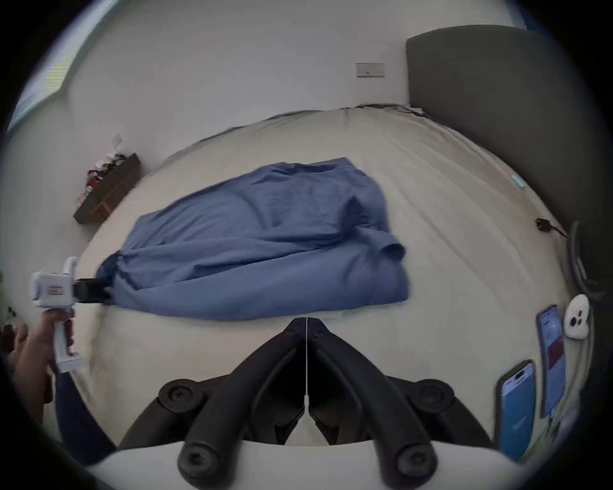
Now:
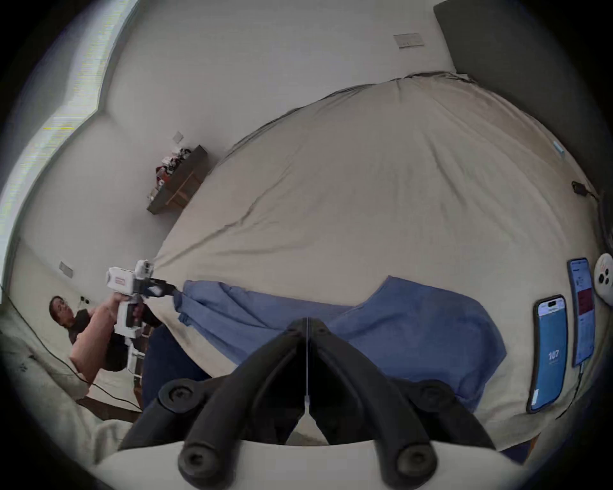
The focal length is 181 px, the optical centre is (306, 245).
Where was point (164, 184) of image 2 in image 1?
[92, 191]
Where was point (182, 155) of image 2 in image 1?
[115, 161]
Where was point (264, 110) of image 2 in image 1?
[203, 124]
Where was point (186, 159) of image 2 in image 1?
[118, 166]
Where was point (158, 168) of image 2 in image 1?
[90, 172]
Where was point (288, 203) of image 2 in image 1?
[186, 240]
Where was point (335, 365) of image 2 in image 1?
on the gripper
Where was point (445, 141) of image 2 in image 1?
[392, 173]
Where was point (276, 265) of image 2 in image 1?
[160, 329]
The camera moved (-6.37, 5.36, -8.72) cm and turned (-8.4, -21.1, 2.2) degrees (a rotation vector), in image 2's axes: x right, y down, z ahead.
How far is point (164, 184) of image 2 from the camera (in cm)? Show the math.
In image 1: (92, 191)
Lens distortion: too large to triangulate
Estimated depth ≈ 124.2 cm
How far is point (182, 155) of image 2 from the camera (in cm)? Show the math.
In image 1: (115, 161)
Lens distortion: too large to triangulate
Estimated depth ≈ 146.0 cm
